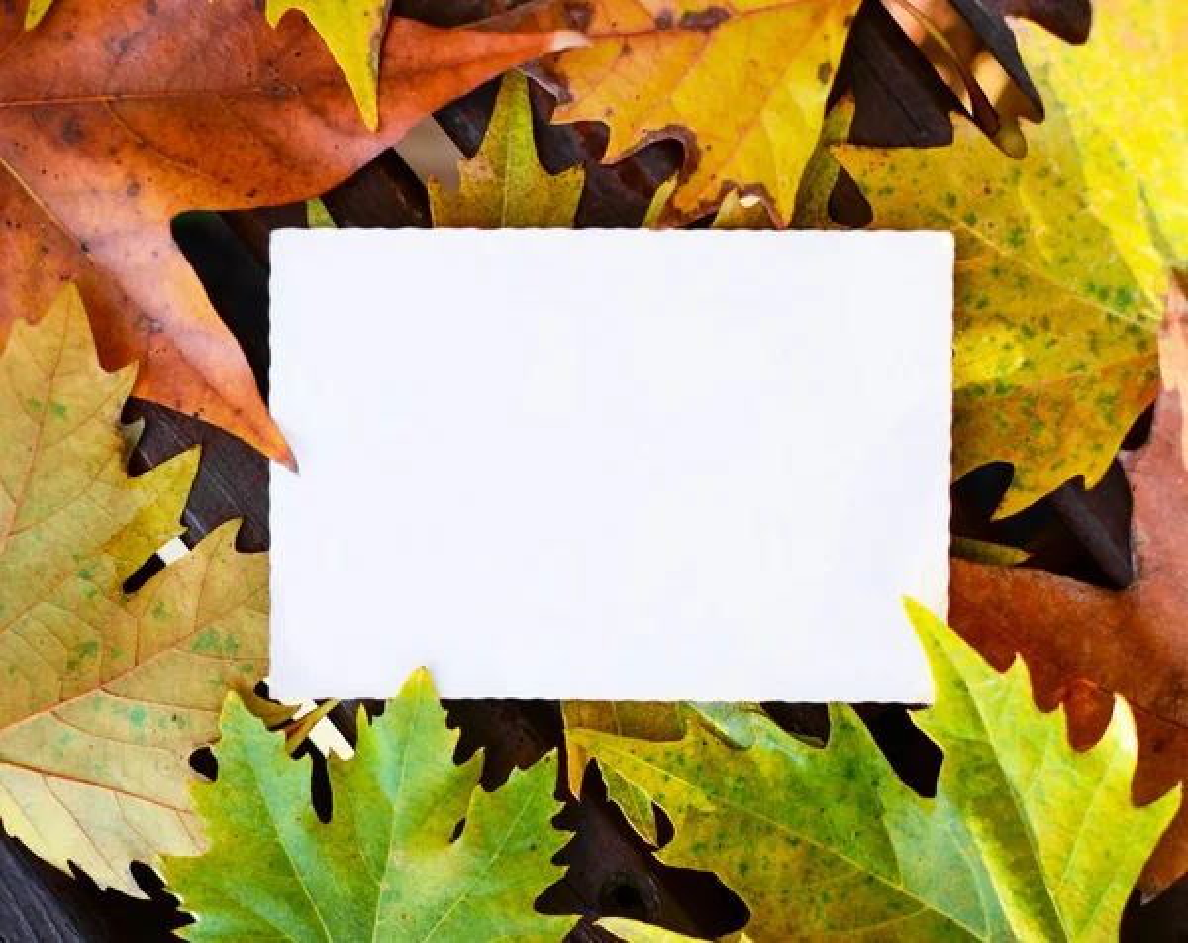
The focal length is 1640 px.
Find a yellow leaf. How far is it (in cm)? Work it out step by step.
Pixel: (1028, 300)
Endpoints: (961, 121), (1091, 482)
Apparent size = √((1091 - 961)² + (482 - 121)²) = 384 px
True size ≈ 8.5 cm
Distance = focal length · true size / apparent size = 1640 · 8.5 / 384 = 36.3 cm
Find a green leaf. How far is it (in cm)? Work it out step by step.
Pixel: (903, 842)
Endpoints: (571, 735), (1165, 825)
Apparent size = √((1165 - 571)² + (825 - 735)²) = 601 px
True size ≈ 12.7 cm
Distance = focal length · true size / apparent size = 1640 · 12.7 / 601 = 34.7 cm
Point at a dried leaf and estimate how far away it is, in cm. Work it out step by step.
Pixel: (509, 175)
Endpoints: (488, 228), (527, 80)
Apparent size = √((527 - 488)² + (228 - 80)²) = 153 px
True size ≈ 3.5 cm
Distance = focal length · true size / apparent size = 1640 · 3.5 / 153 = 37.5 cm
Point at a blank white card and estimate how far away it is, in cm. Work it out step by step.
Pixel: (610, 462)
Endpoints: (272, 474), (943, 462)
Apparent size = √((943 - 272)² + (474 - 462)²) = 671 px
True size ≈ 15.2 cm
Distance = focal length · true size / apparent size = 1640 · 15.2 / 671 = 37.2 cm
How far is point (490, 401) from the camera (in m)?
0.372
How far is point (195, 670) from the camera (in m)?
0.370
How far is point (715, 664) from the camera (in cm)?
37.6
